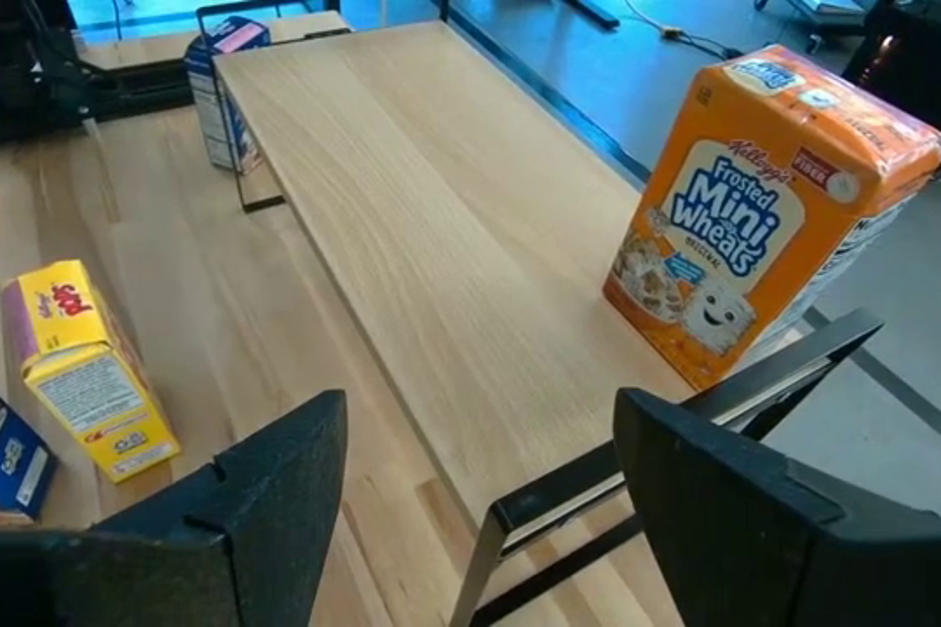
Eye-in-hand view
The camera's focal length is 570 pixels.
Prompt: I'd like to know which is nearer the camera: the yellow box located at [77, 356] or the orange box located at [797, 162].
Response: The orange box

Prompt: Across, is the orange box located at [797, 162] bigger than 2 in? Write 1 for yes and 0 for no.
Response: 1

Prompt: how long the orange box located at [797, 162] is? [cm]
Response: 12.5 cm

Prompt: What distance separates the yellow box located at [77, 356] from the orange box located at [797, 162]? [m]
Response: 0.313 m

